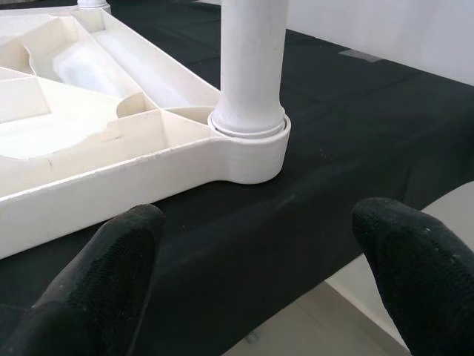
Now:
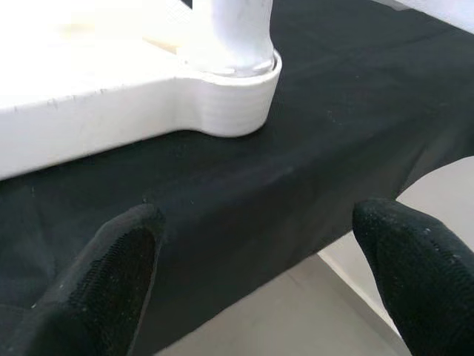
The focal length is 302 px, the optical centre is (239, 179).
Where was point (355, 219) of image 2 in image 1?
on the gripper
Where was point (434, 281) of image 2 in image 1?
on the gripper
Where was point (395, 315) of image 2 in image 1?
on the gripper
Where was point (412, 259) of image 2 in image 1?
on the gripper
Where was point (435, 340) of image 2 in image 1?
on the gripper
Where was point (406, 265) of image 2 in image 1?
on the gripper
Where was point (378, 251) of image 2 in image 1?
on the gripper
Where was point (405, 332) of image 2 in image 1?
on the gripper
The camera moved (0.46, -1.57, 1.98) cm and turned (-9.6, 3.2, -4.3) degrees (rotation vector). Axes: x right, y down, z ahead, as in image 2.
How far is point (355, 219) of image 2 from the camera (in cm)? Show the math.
In image 1: it moves with the camera, so can't triangulate
Depth by eye ≈ 9.9 cm
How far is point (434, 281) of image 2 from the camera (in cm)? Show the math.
In image 1: it moves with the camera, so can't triangulate
Depth by eye ≈ 6.6 cm
